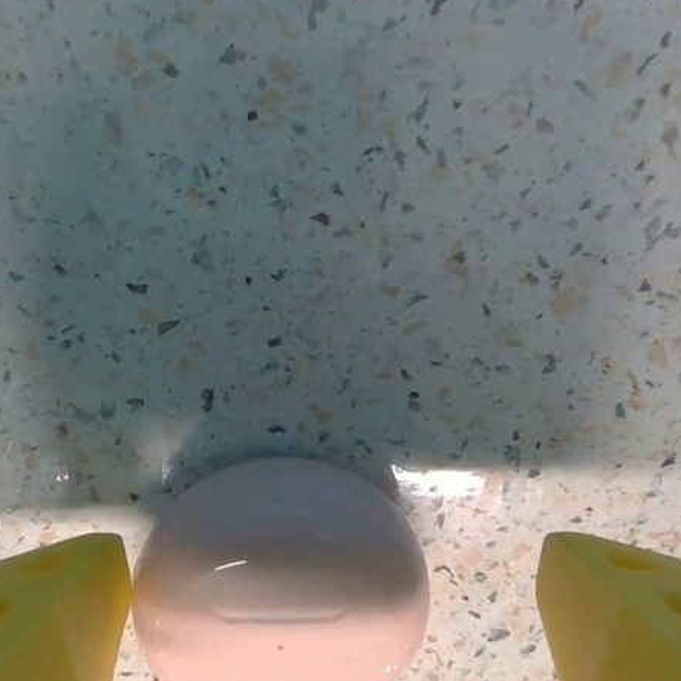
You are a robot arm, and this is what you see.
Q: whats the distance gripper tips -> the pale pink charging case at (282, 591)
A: Roughly 0.3 inches.
